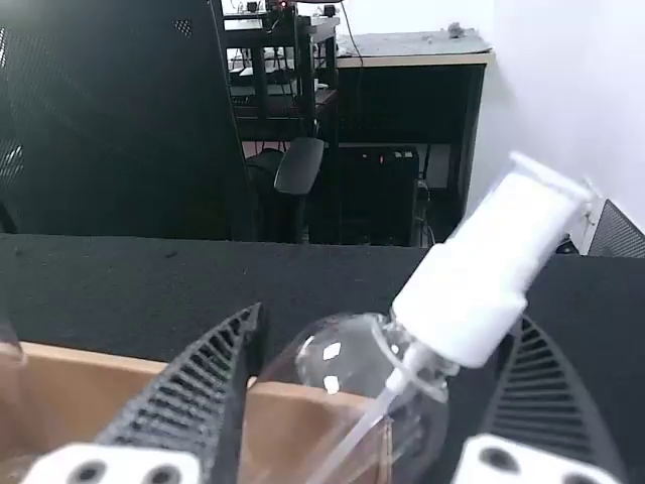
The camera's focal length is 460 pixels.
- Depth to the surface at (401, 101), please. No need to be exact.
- Depth: 162 centimeters.
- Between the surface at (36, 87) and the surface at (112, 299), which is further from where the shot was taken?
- The surface at (36, 87), it's more distant.
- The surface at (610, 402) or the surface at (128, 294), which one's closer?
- The surface at (610, 402) is closest.
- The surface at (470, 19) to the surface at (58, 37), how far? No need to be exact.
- I'd say 153 centimeters.
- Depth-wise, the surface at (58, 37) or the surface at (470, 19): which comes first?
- The surface at (58, 37) is in front.
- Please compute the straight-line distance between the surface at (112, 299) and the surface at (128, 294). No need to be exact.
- Estimated: 1 centimeter.
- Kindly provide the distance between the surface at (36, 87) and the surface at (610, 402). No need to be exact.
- 66 centimeters or so.
